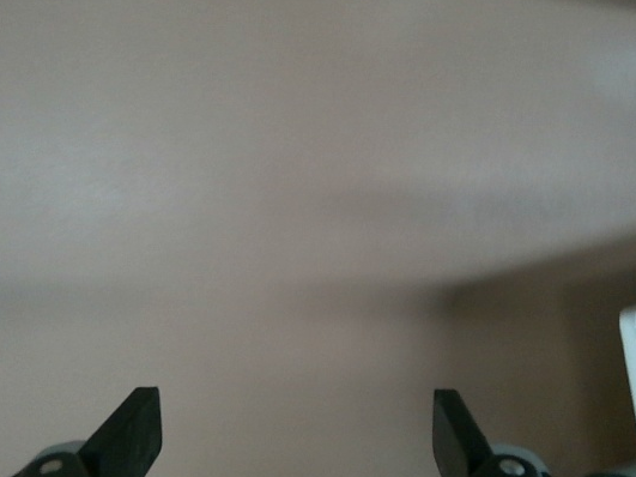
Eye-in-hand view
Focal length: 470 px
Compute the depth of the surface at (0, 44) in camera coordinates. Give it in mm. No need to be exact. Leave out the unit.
378
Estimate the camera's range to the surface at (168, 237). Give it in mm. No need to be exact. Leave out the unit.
405
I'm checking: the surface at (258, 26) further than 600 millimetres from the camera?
No
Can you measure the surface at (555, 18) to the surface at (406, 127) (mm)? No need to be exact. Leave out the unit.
175
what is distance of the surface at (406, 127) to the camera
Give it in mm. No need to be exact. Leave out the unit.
419
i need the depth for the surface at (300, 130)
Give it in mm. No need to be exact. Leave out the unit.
409
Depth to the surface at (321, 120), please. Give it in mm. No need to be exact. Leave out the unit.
410
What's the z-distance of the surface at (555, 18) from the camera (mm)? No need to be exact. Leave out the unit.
425
